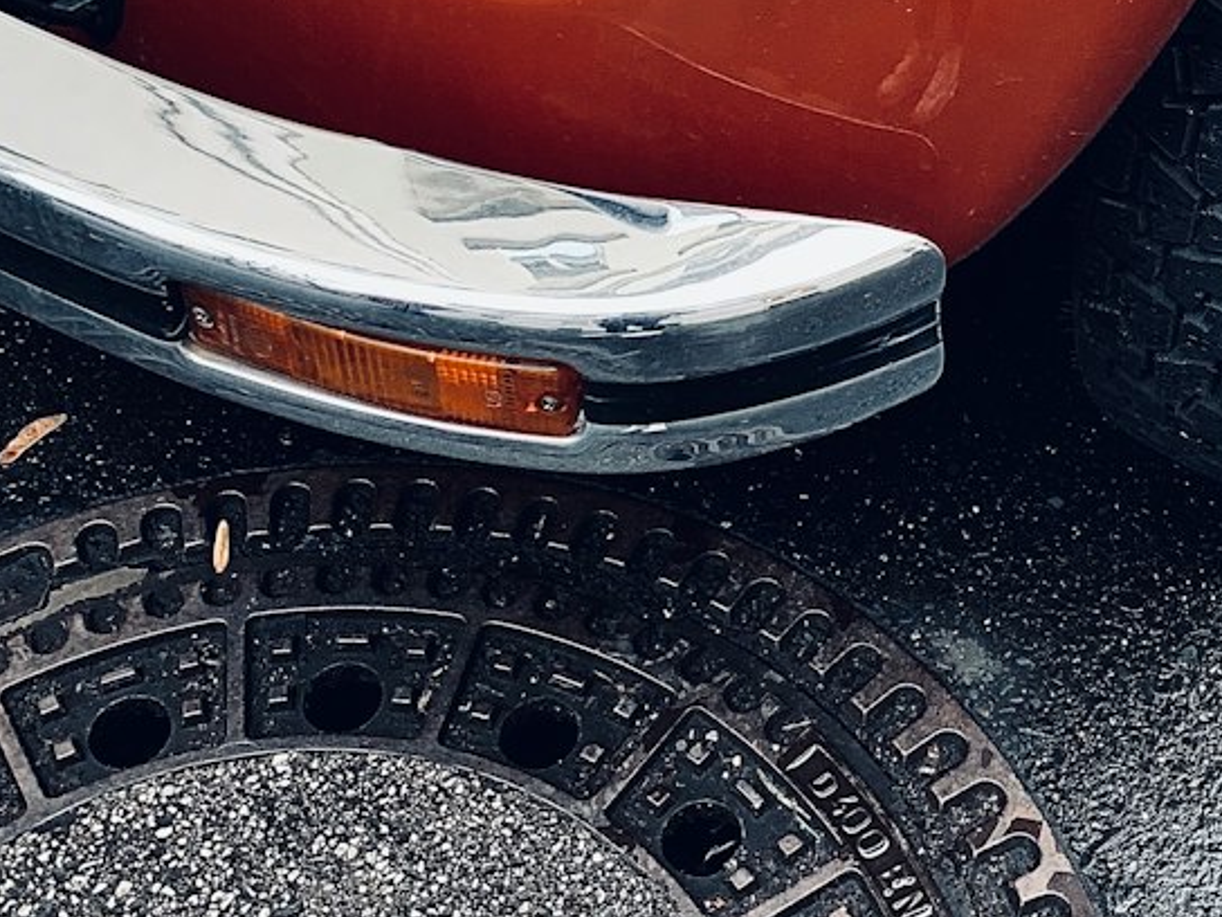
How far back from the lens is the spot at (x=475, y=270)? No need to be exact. 36 inches
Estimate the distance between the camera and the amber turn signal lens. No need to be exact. 37 inches
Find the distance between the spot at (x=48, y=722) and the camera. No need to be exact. 45 inches
